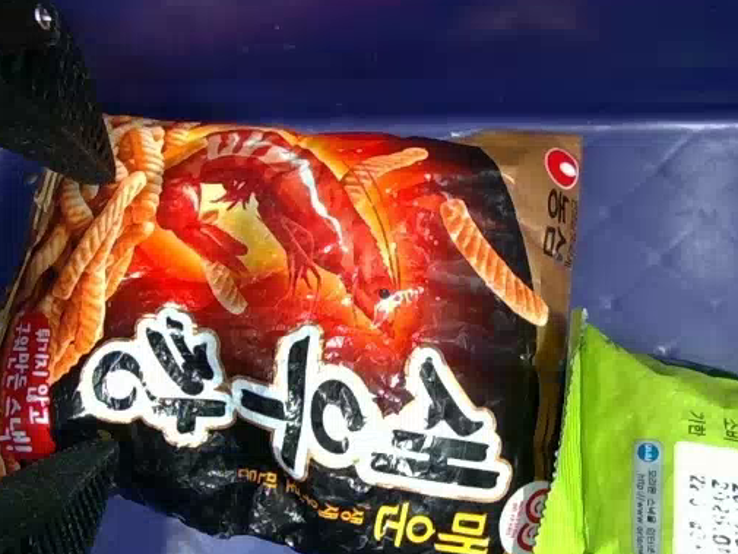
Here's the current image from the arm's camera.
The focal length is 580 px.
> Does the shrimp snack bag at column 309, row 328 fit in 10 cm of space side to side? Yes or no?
No.
